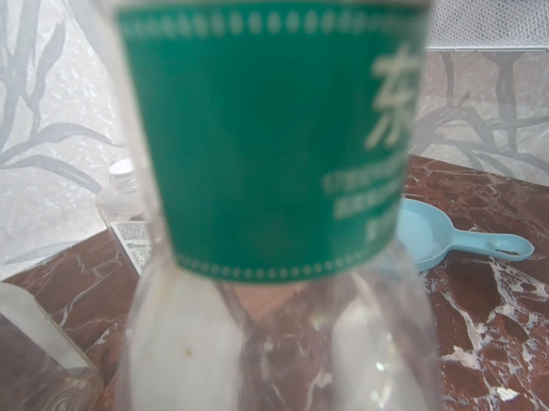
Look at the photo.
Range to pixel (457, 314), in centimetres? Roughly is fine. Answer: 27 cm.
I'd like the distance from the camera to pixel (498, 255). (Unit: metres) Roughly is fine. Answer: 0.29 m.
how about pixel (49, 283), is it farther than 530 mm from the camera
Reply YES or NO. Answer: NO.
